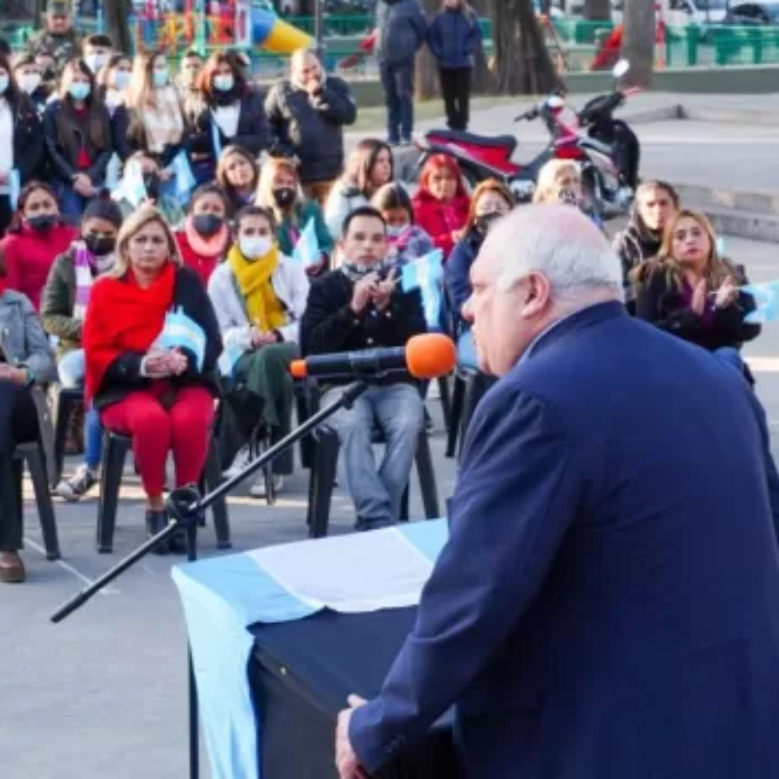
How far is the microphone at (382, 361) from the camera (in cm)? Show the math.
Edges: (295, 378), (455, 348)
True span across the view: about 33.0 cm
Apparent span = sqrt((455 - 295)^2 + (378 - 348)^2) = 163 px
Focal length: about 2300 px
Distance from the camera = focal length * true span / apparent span = 2300 * 33.0 / 163 = 465.6 cm
